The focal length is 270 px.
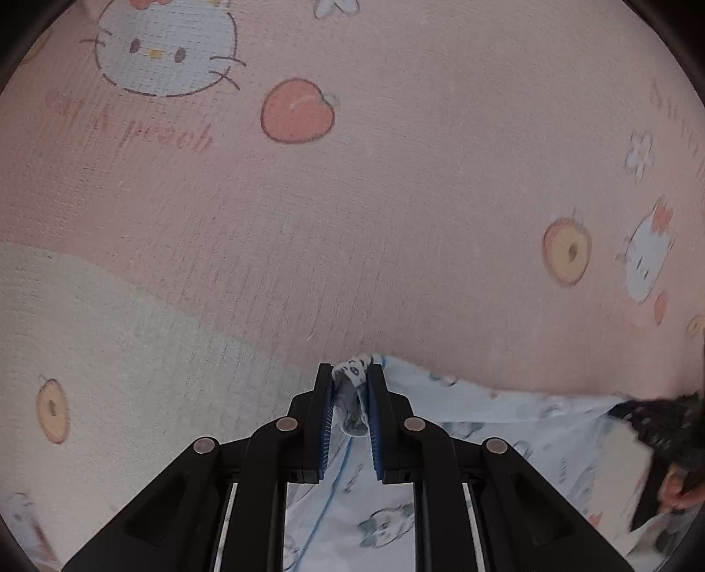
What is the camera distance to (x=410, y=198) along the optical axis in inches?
7.51

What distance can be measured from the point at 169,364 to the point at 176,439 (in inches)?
2.12

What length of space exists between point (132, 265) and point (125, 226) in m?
0.039

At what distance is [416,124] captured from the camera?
0.183 m

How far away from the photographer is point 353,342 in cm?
17.8

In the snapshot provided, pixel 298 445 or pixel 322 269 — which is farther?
pixel 322 269

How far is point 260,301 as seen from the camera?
173mm

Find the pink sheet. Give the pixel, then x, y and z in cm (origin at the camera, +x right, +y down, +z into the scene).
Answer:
(396, 198), at (3.4, -7.4, 19.0)

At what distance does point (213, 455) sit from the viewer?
0.063 m

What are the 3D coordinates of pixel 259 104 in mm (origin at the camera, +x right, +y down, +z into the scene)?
(-76, -160, 174)

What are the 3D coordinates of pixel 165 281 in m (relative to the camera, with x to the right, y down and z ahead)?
(-0.132, -0.011, 0.161)

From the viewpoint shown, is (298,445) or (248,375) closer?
(298,445)

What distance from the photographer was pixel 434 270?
0.631 feet

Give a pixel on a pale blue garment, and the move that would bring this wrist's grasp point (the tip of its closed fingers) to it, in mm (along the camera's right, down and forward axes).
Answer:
[506,422], offset (119, 61, 37)

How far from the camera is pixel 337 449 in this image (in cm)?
15.3

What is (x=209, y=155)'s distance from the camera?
173 mm

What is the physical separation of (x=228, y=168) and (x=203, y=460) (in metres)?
0.193

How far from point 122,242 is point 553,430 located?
15.66 inches
